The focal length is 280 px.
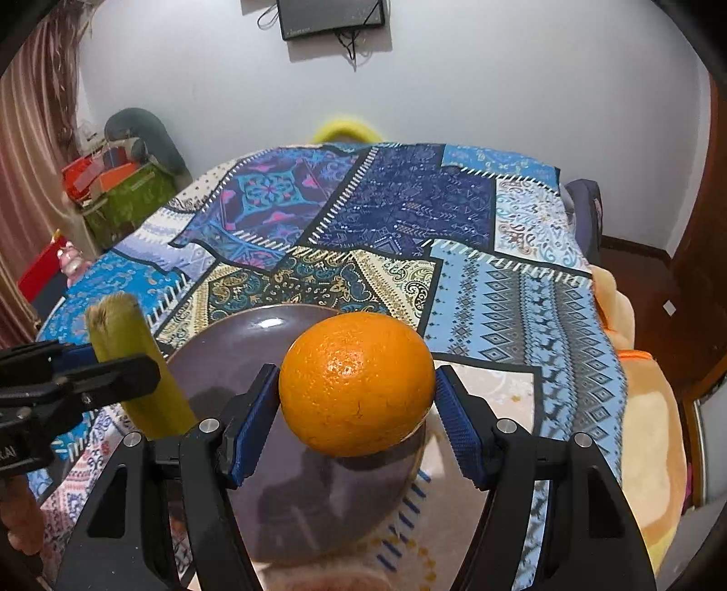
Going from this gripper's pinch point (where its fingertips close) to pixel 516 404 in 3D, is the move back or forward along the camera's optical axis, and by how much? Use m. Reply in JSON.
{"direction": "forward", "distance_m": 0.025}

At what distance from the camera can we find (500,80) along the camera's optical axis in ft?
2.38

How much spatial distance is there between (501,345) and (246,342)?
0.657ft

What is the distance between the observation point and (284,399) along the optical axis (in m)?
0.10

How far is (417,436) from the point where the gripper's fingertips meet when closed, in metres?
0.06

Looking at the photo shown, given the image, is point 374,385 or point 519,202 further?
point 519,202

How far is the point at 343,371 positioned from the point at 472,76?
3.931 feet

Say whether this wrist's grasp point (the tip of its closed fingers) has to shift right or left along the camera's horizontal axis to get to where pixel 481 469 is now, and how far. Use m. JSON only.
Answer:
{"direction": "right", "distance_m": 0.032}

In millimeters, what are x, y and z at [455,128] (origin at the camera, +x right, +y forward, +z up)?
(409, 935, 702)

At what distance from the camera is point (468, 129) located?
36.30 inches

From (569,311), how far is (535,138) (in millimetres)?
1102

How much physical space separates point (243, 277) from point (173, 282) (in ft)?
0.27

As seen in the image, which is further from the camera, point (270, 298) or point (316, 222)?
point (316, 222)

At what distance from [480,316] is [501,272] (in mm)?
66

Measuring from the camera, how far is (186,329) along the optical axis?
0.23m

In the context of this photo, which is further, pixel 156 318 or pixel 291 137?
pixel 291 137

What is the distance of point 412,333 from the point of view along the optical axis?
4.15 inches

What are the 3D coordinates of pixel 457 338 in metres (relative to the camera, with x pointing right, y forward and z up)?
(0.079, 0.204, -0.029)

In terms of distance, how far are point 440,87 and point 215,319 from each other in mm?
1126

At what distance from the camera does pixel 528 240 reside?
0.874 feet

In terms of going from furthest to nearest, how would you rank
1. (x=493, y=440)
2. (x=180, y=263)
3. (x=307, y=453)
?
1. (x=180, y=263)
2. (x=307, y=453)
3. (x=493, y=440)

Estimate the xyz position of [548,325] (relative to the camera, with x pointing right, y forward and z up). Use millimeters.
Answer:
(167, 200, -21)

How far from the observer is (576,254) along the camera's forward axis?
0.24m

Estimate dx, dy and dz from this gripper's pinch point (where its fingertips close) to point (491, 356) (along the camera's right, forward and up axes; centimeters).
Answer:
(10.0, 5.8, -0.4)

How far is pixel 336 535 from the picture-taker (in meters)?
0.10

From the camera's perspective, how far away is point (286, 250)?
311 millimetres

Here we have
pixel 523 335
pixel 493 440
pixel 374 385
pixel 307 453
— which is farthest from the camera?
pixel 523 335
